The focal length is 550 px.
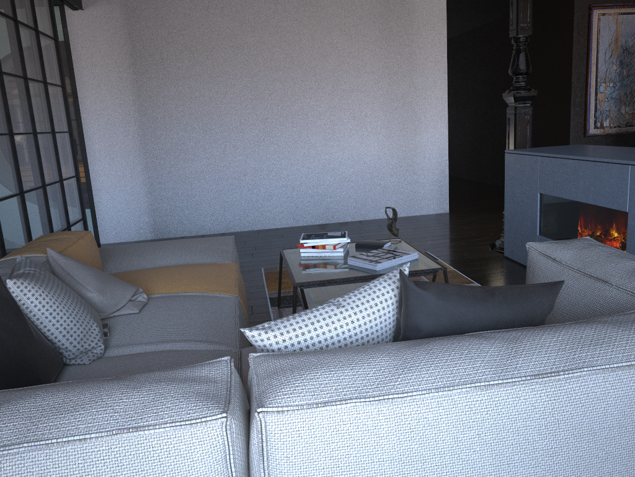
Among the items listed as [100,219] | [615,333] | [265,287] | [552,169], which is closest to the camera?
[615,333]

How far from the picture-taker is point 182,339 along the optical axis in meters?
2.02

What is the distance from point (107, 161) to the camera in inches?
228

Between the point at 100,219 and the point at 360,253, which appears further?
the point at 100,219

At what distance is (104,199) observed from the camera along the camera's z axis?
586cm

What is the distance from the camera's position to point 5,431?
983mm

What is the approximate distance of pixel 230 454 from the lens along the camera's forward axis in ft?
3.32

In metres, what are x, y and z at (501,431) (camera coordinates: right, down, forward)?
(0.35, 0.37, 1.06)

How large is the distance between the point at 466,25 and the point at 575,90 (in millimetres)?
2635

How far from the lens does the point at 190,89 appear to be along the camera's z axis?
227 inches

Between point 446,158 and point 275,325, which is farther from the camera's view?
point 446,158

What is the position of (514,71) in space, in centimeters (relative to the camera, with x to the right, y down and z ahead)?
(153, -133, 429)

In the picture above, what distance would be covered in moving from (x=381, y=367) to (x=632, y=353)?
1.71ft

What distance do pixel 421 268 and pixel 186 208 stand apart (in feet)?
12.7

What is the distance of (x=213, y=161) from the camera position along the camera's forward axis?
234 inches

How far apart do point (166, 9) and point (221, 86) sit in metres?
0.91

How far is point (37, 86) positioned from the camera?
403 cm

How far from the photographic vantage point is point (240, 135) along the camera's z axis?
19.5ft

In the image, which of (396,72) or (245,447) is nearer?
(245,447)

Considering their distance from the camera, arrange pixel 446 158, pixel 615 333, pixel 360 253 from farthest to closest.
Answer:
pixel 446 158, pixel 360 253, pixel 615 333

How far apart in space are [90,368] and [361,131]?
189 inches

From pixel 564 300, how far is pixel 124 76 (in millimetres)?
5135

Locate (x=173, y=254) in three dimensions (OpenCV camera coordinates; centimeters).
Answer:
(-90, 8, 344)
